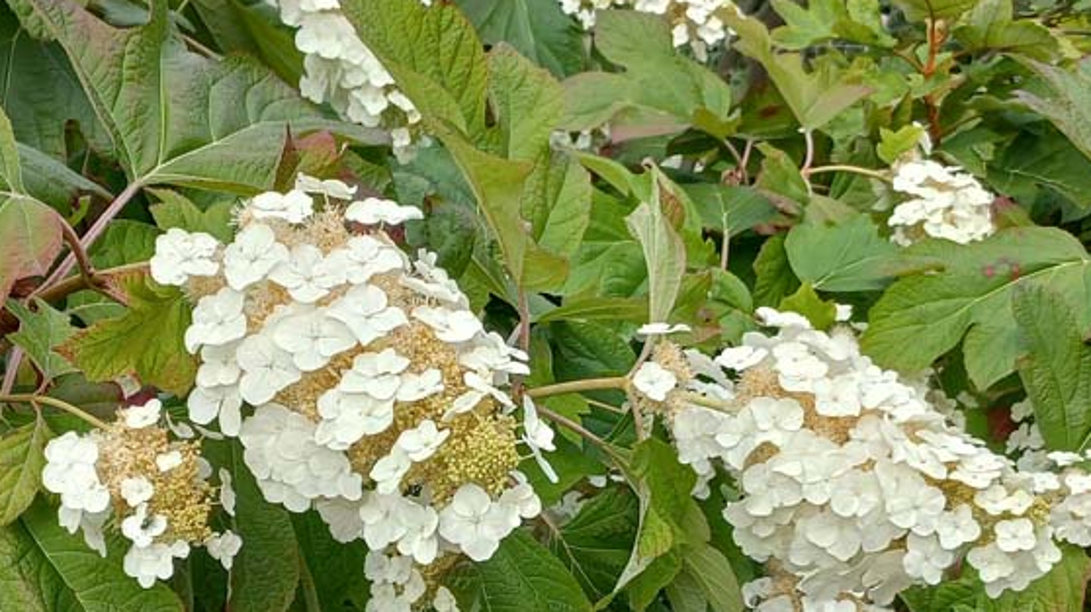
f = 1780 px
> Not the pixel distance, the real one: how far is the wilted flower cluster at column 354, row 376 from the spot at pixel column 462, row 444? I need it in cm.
Around 4.8 cm, point to point.
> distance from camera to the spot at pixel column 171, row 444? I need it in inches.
28.4 in, roughly.
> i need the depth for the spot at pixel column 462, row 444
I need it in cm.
That's 67.8 cm.
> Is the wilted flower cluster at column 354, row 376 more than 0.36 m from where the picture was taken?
Yes.
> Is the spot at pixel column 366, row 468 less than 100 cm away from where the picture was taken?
Yes.
